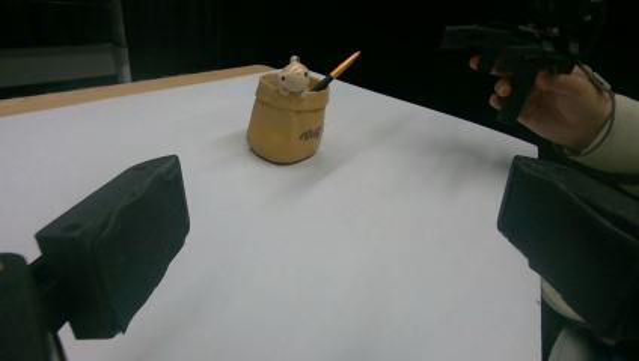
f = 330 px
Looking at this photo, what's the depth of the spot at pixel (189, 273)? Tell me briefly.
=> In this image, the depth of the spot at pixel (189, 273) is roughly 21.1cm.
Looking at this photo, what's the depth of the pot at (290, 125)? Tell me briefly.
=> In this image, the depth of the pot at (290, 125) is roughly 32.6cm.
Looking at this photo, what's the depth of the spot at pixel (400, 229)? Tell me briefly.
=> In this image, the depth of the spot at pixel (400, 229) is roughly 28.9cm.
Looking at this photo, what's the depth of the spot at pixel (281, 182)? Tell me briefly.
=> In this image, the depth of the spot at pixel (281, 182) is roughly 32.0cm.
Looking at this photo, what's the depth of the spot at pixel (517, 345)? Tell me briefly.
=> In this image, the depth of the spot at pixel (517, 345) is roughly 20.7cm.
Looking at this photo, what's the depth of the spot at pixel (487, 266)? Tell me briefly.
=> In this image, the depth of the spot at pixel (487, 266) is roughly 26.6cm.
